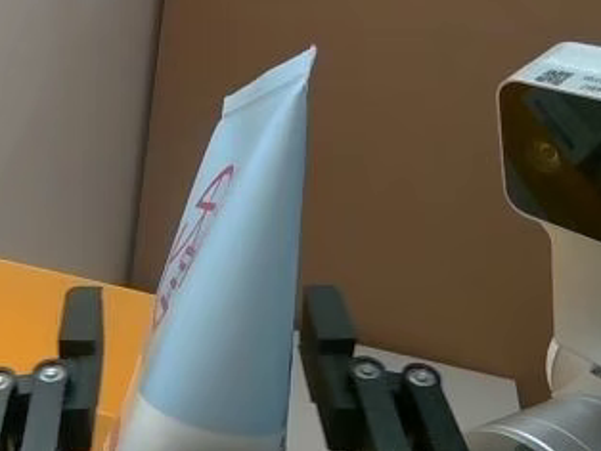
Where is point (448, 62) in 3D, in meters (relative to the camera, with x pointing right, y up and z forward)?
(0.162, 0.182, 0.860)

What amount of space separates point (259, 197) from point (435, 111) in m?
0.749

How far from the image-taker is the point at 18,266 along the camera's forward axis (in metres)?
0.600

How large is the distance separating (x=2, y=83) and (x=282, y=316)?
0.592 meters

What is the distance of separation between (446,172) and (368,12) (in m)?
0.203

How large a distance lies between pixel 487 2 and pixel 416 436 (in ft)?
2.491

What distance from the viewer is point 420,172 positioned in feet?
2.905

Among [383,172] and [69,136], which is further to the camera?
[383,172]

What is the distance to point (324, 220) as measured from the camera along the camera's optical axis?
0.921 m

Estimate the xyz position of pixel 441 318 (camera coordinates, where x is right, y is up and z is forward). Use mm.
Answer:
(156, -104, 903)

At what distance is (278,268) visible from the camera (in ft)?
0.494

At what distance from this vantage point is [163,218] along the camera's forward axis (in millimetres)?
974

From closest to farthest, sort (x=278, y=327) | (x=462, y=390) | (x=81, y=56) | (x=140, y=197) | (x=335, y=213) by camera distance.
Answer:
1. (x=278, y=327)
2. (x=81, y=56)
3. (x=462, y=390)
4. (x=335, y=213)
5. (x=140, y=197)

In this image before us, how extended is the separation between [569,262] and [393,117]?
67.8cm

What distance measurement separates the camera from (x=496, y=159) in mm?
863

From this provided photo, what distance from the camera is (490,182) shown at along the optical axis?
86.8 cm

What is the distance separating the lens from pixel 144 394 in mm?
149

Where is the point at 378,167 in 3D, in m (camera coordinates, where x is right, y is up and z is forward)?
(0.087, 0.069, 0.896)

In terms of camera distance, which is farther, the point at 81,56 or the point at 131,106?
the point at 131,106

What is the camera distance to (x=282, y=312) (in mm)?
152

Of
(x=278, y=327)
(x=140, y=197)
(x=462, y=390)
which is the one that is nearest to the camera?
(x=278, y=327)

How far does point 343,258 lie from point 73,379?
771 mm

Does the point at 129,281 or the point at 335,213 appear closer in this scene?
the point at 335,213
